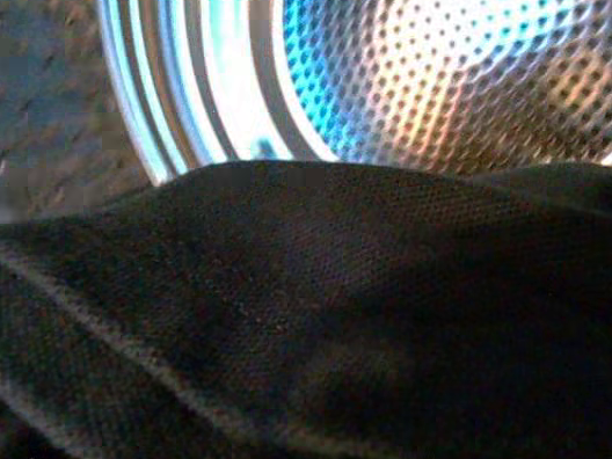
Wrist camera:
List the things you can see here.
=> dark fabric, shiny perforated metal drum, metal rim
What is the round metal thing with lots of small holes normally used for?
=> It normally holds laundry and spins it around inside a machine.
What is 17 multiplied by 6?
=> 17 multiplied by 6 is 102.
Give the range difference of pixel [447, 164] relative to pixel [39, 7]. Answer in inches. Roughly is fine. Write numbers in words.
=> Three inches.
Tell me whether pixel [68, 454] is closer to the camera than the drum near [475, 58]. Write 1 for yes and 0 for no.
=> 1
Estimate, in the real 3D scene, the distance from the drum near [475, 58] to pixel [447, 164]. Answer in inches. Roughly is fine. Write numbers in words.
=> Four inches.
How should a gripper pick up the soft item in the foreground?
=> Pinch a fold of the fabric firmly and lift it slowly so it doesn't slip or snag.
